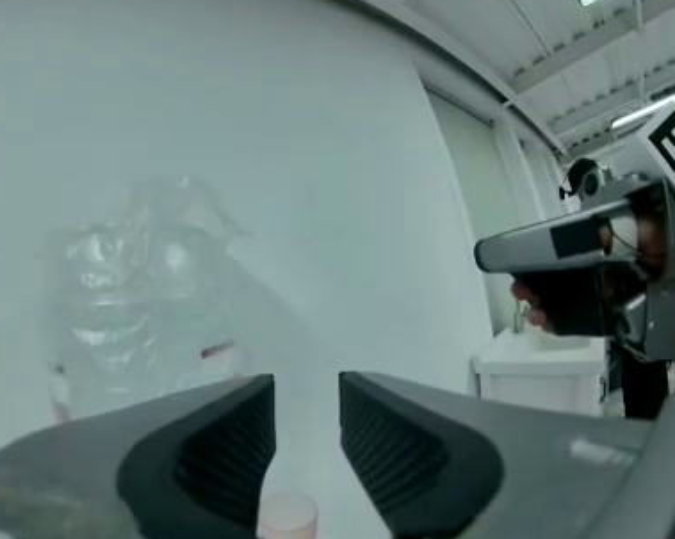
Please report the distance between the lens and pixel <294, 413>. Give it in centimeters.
The distance between the lens and pixel <294, 413> is 65.3 cm.
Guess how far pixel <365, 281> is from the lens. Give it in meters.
Pixel <365, 281> appears at a camera distance of 0.840 m.
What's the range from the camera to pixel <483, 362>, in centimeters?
The camera sees pixel <483, 362> at a depth of 107.6 cm.
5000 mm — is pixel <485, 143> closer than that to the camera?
Yes
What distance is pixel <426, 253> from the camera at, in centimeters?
The z-distance from the camera to pixel <426, 253> is 103.8 cm.
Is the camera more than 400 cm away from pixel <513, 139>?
No
